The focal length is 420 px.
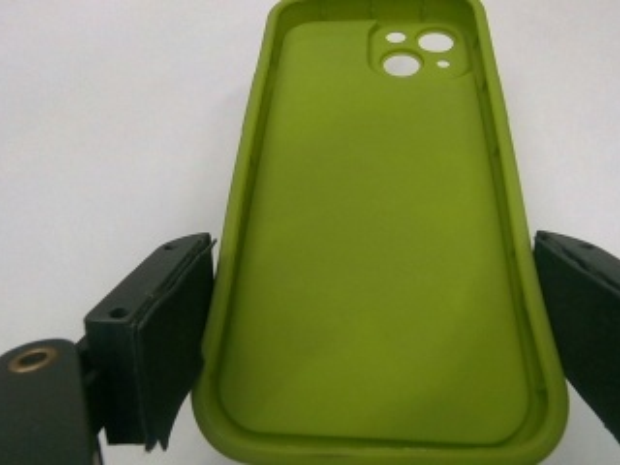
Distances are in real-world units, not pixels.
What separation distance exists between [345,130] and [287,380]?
82 millimetres

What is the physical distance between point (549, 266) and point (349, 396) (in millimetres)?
49

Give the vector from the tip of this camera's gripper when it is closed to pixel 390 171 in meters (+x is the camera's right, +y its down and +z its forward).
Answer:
(0.009, -0.025, 0.008)

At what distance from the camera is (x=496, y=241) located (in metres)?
0.10

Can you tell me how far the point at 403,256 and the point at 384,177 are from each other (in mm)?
29

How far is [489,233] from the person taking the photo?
101 millimetres

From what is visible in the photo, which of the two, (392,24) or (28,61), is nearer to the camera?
(392,24)

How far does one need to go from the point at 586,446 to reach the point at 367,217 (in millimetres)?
91

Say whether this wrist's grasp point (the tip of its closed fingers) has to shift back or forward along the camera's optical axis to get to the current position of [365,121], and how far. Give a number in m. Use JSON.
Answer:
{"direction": "forward", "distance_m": 0.026}

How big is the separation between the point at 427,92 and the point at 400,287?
0.08 m

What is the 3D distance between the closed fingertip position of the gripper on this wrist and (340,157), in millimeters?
34

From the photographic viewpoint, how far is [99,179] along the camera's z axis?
19.6 centimetres

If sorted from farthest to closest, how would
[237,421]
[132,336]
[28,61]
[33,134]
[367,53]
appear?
1. [28,61]
2. [33,134]
3. [367,53]
4. [237,421]
5. [132,336]

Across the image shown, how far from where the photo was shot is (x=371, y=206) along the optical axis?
4.40 inches

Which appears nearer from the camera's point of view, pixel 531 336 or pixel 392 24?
pixel 531 336

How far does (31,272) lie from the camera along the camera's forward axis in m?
0.18

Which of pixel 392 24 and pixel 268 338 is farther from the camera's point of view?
pixel 392 24

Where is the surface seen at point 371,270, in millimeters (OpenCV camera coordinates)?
(14, 9, 99)

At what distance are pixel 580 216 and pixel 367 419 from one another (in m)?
0.12

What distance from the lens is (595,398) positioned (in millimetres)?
72

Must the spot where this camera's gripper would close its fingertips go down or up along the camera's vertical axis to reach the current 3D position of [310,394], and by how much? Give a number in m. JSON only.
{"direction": "down", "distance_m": 0.025}

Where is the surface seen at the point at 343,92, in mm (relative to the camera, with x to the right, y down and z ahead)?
(12, -51, 151)

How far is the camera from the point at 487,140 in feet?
0.40

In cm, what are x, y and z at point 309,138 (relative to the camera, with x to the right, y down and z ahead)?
(0.0, -3.0, 13.6)

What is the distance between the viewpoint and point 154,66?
232 mm

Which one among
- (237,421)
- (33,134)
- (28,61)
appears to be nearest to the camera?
(237,421)

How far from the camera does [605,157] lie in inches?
6.17
